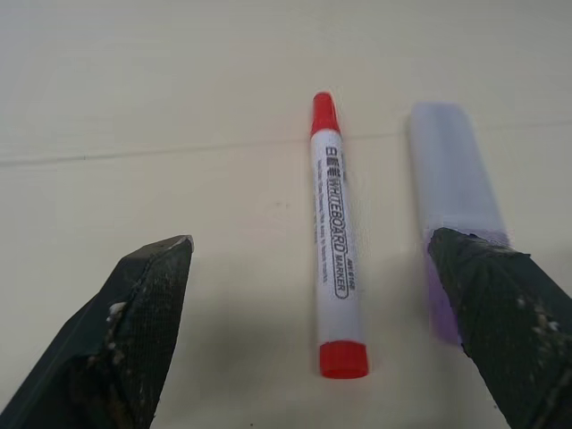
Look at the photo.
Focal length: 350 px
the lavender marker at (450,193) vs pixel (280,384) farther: The lavender marker at (450,193).
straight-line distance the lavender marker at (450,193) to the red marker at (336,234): 1.9 in.
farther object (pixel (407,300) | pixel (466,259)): Pixel (407,300).
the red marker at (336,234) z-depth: 5.0 in.
